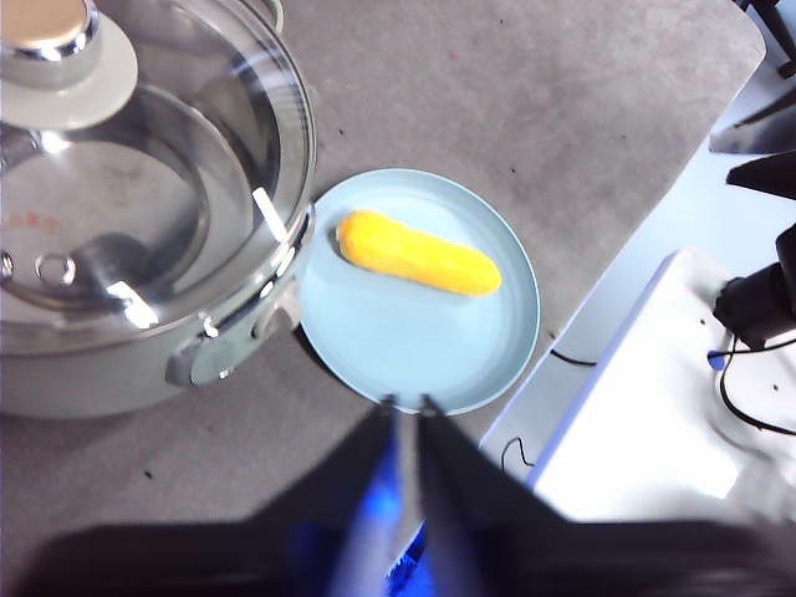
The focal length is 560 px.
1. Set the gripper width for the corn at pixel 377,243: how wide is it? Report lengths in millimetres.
38
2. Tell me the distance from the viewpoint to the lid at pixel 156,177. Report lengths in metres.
0.379
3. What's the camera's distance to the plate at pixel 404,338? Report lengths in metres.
0.422
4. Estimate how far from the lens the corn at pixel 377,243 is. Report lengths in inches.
16.2
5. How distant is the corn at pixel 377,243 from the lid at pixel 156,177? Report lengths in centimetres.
15.5
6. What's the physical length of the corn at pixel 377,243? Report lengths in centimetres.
13.1
